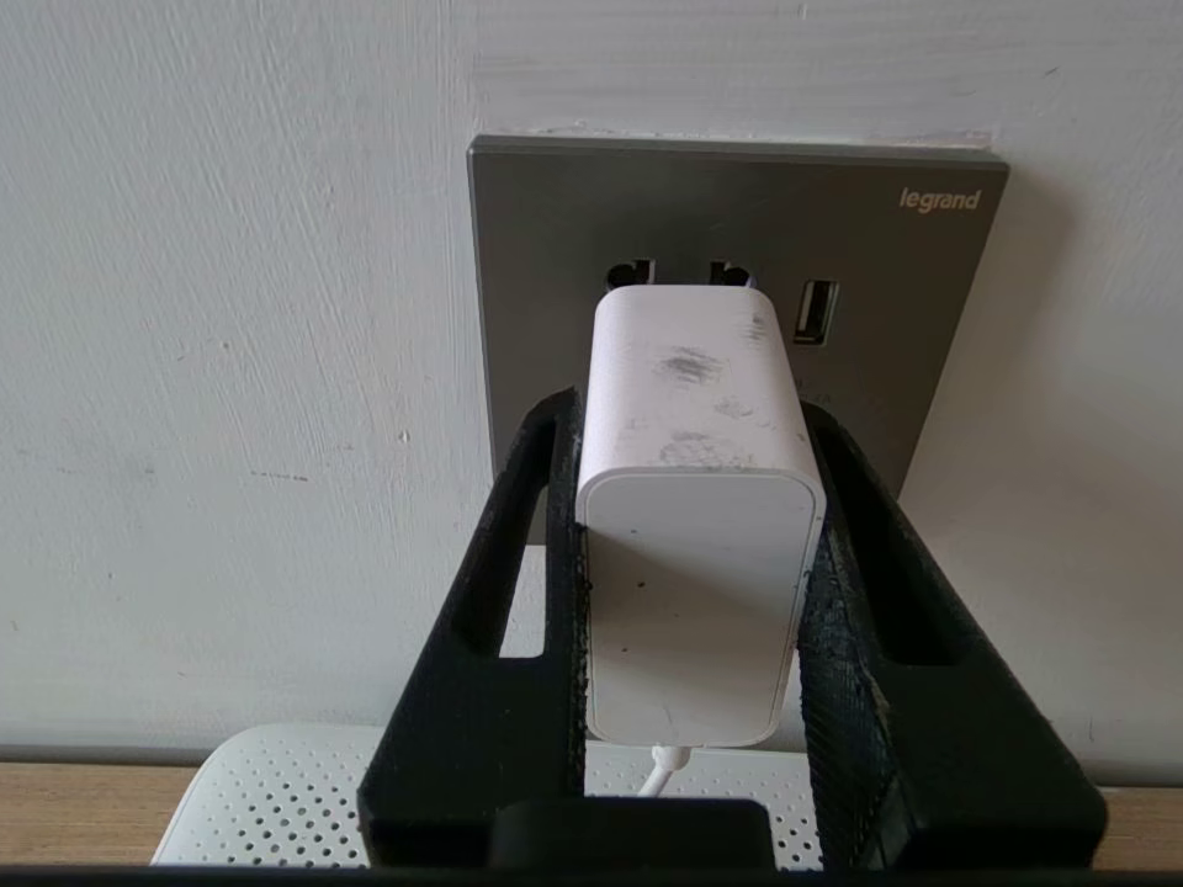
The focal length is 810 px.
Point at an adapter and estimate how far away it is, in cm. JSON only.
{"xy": [698, 516], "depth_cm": 10.0}
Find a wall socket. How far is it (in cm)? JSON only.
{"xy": [562, 245], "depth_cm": 13.3}
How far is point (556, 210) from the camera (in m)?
0.129
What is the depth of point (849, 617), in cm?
8.7
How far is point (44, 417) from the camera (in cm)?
16.9
